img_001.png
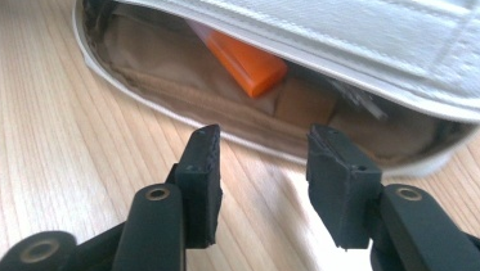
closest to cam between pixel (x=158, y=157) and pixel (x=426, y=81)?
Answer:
Pixel (x=426, y=81) is closer to the camera.
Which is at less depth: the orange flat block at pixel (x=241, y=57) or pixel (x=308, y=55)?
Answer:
The closer one is pixel (x=308, y=55).
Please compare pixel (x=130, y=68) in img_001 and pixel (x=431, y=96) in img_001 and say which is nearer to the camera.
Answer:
That's pixel (x=431, y=96) in img_001.
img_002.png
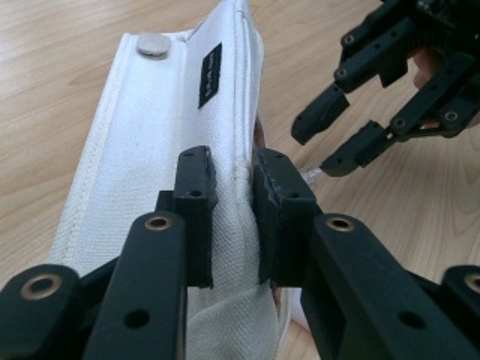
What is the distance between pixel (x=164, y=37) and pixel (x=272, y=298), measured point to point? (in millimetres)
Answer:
227 mm or so.
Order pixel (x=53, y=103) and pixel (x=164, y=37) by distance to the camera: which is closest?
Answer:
It looks like pixel (x=53, y=103) is nearer.
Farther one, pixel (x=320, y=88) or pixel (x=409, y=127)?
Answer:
Pixel (x=320, y=88), I'd say.
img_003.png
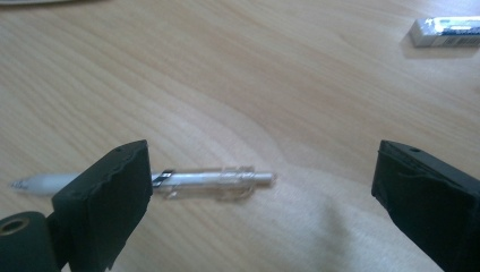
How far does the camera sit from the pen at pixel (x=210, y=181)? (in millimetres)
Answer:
Approximately 129 mm.
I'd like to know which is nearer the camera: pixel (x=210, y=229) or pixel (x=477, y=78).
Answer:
Pixel (x=210, y=229) is nearer.
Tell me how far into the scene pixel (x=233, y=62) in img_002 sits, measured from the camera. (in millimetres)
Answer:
Looks like 160 mm.
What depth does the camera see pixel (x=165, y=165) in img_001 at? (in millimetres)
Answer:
About 143 mm.
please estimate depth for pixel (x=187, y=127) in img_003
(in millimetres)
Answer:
Its depth is about 156 mm.
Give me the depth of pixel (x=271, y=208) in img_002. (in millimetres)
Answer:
Its depth is about 92 mm.
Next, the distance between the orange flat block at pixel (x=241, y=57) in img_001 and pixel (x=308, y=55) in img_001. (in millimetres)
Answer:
52 mm or so.
